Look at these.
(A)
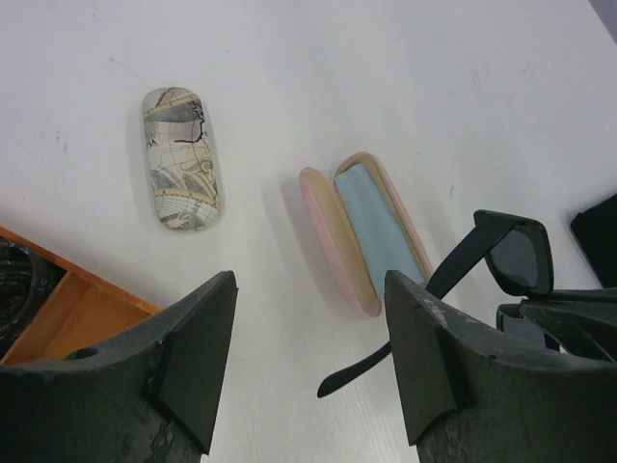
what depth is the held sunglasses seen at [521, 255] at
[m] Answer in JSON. {"value_m": 0.224}
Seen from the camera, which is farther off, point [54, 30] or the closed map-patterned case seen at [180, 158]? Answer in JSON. {"value": "point [54, 30]"}
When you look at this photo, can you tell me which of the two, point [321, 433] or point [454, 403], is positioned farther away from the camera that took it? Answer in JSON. {"value": "point [321, 433]"}
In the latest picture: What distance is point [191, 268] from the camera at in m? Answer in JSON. {"value_m": 0.364}
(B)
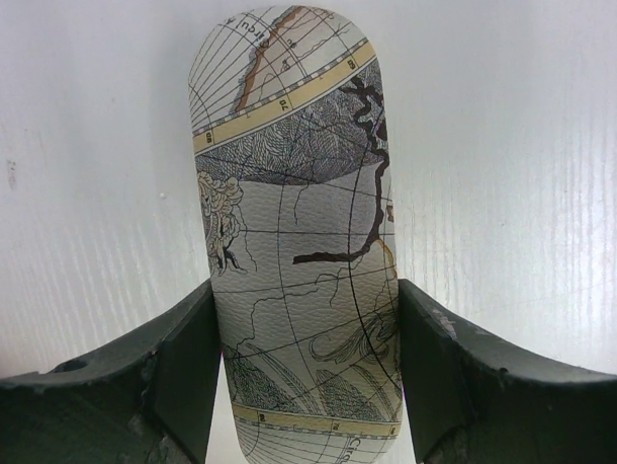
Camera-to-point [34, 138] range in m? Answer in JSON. {"value_m": 0.151}
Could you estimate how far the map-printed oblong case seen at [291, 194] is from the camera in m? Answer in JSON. {"value_m": 0.114}
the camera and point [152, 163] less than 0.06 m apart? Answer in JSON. {"value": false}
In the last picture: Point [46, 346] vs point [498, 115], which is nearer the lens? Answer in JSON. {"value": "point [498, 115]"}
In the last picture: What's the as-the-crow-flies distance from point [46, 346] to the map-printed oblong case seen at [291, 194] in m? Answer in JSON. {"value_m": 0.134}
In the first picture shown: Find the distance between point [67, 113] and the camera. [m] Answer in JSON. {"value_m": 0.398}
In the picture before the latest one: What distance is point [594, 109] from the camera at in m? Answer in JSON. {"value_m": 0.518}
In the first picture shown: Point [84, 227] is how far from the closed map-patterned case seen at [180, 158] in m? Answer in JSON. {"value_m": 0.115}
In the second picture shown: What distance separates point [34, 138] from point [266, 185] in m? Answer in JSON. {"value_m": 0.101}
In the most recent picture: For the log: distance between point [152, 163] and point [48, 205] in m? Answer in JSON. {"value_m": 0.045}
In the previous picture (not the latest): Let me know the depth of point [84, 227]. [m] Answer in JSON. {"value_m": 0.361}
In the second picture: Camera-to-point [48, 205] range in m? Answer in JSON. {"value_m": 0.156}
